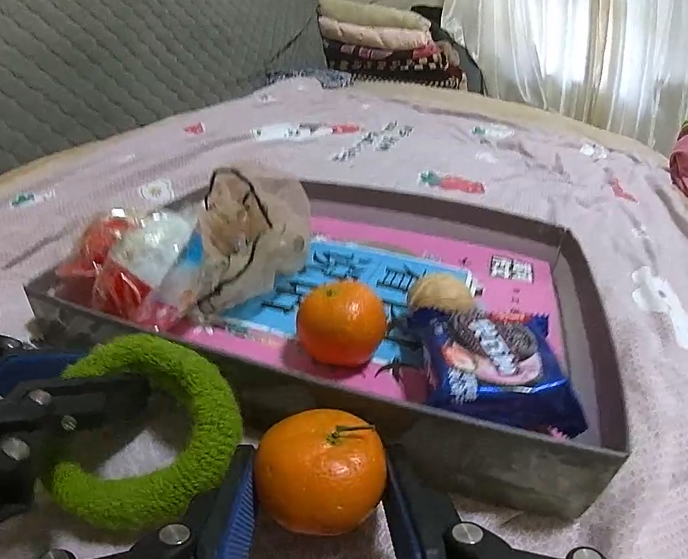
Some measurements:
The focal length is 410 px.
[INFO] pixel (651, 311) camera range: 23.7 cm.
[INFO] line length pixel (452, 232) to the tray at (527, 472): 22.4 cm.
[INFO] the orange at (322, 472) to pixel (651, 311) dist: 27.5 cm.
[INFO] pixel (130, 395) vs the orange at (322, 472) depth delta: 3.5 cm.
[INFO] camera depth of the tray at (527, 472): 11.1 cm.
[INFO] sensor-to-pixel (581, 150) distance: 67.3 cm.
